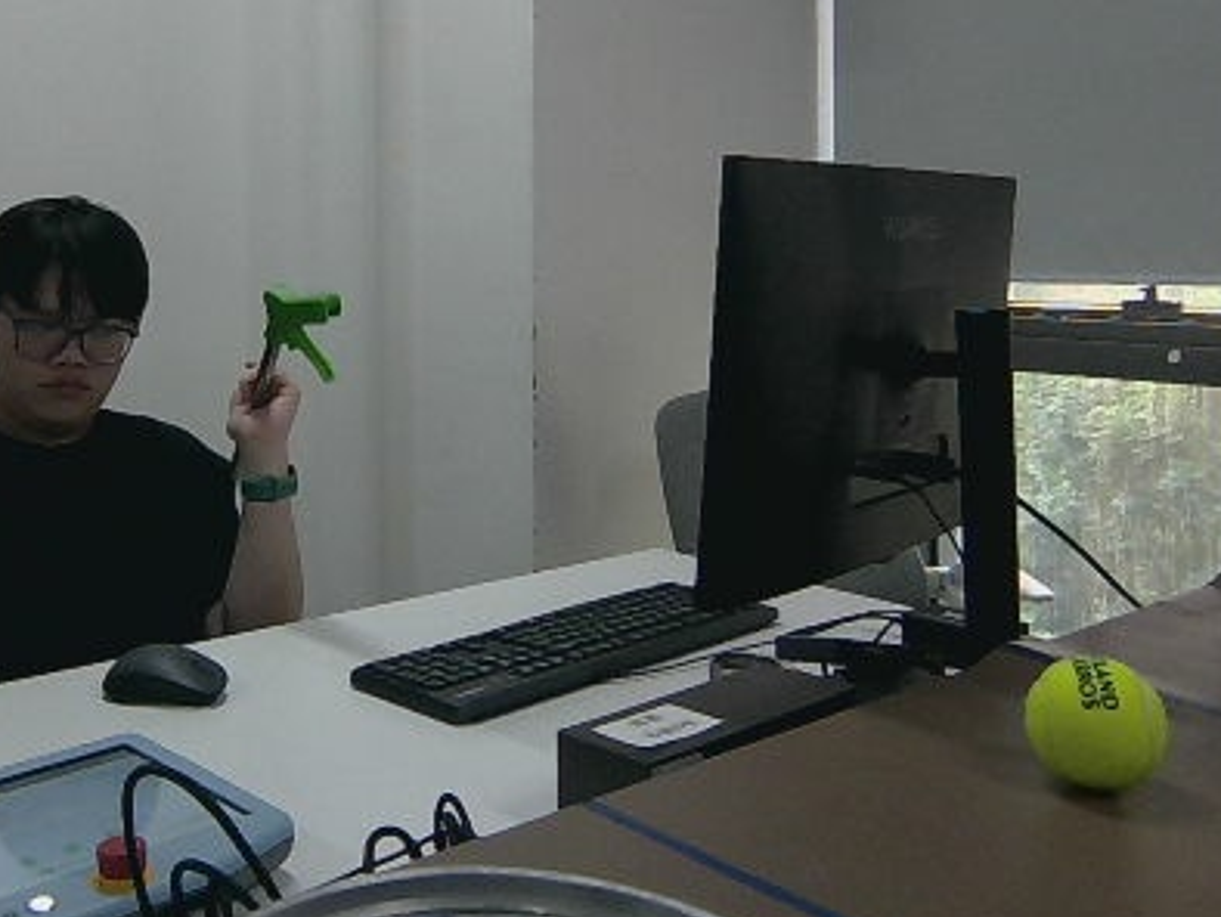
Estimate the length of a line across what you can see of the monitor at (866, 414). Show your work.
Real size ~ 32.1 cm
Opposite edges: (857, 569), (882, 168)
Apparent size = sqrt((882 - 857)**2 + (569 - 168)**2) = 402 px
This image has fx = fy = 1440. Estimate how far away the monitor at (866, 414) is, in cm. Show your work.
Distance = focal length * real size / apparent size = 1440 * 32.1 / 402 = 115.0 cm
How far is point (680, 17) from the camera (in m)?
2.72
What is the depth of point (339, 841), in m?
0.94
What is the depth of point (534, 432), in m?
2.44
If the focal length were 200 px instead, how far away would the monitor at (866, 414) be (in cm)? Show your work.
Distance = focal length * real size / apparent size = 200 * 32.1 / 402 = 16.0 cm
